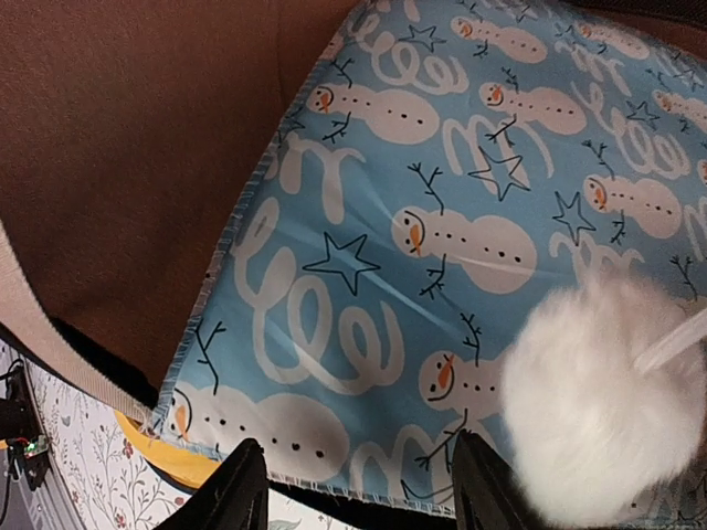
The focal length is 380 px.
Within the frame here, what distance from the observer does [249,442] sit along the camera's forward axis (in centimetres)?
8.9

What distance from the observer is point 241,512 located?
2.86 inches

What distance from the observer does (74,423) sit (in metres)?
0.32

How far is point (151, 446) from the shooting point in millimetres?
219

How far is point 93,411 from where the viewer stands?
312mm

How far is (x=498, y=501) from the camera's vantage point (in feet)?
0.20

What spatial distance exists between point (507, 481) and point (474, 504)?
1.7 cm

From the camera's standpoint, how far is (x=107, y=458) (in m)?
0.28

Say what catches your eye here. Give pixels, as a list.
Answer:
- white pom-pom [602,398]
- light blue mat [442,221]

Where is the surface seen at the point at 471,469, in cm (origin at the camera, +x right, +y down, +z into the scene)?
(2.8, 5.0, 7.9)

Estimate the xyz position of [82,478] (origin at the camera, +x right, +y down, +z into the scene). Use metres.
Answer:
(-0.294, 0.232, 0.284)

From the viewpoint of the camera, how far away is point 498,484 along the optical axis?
0.215 ft
